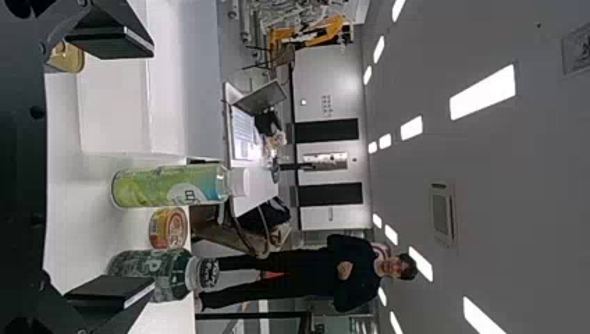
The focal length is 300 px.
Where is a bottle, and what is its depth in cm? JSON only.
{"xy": [194, 184], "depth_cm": 38.7}
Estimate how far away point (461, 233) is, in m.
3.606
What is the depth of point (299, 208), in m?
9.276
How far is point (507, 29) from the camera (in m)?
2.500
